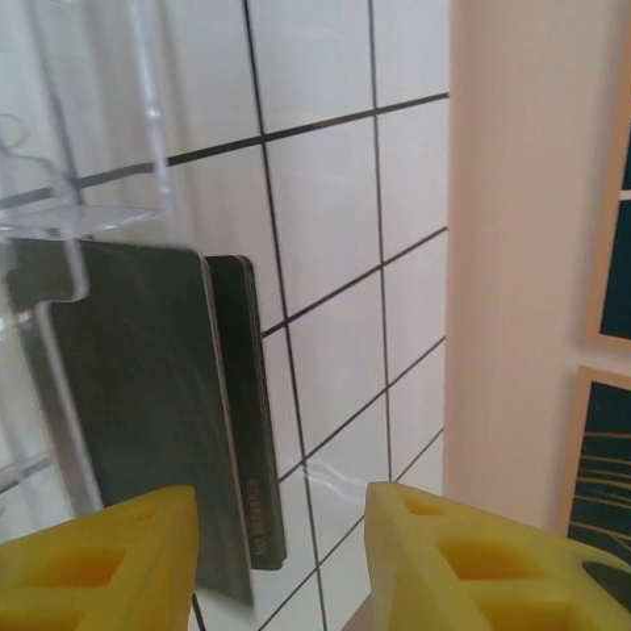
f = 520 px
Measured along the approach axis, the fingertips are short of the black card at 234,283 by 30 millimeters.
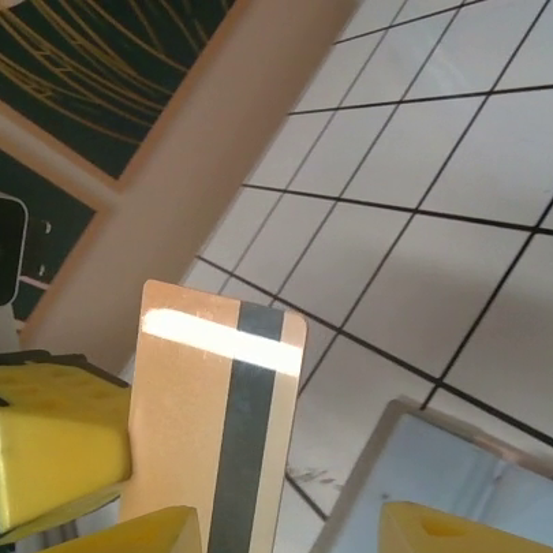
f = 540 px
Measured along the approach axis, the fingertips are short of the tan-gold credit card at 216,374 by 42 millimeters.
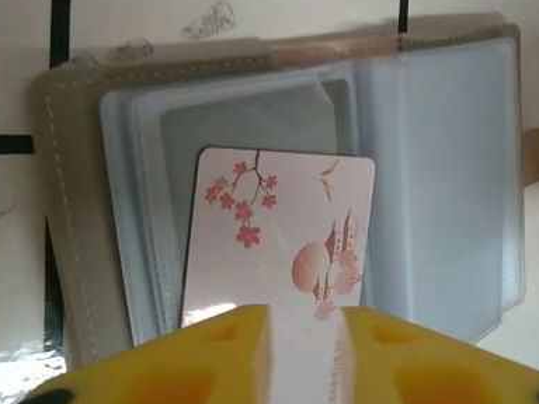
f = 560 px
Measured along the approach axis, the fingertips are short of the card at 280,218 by 41 millimeters.
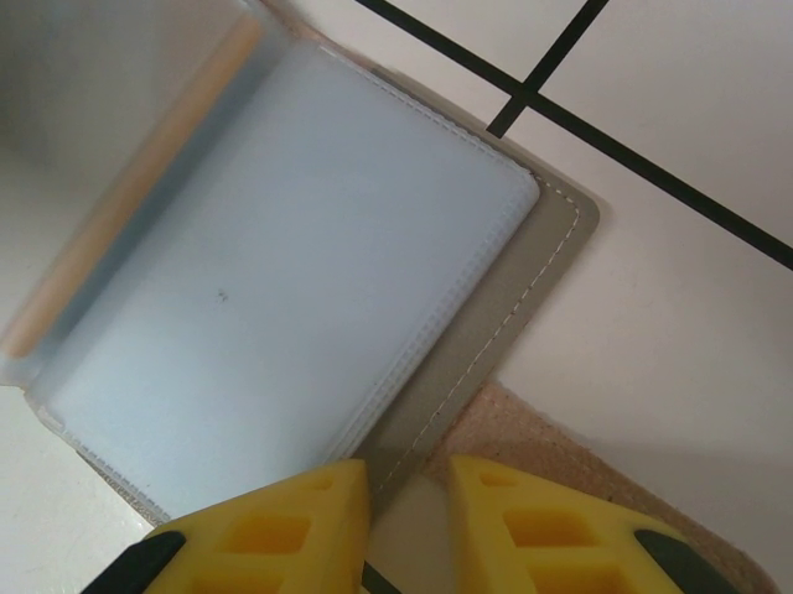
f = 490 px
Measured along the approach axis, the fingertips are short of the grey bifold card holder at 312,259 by 24 millimeters.
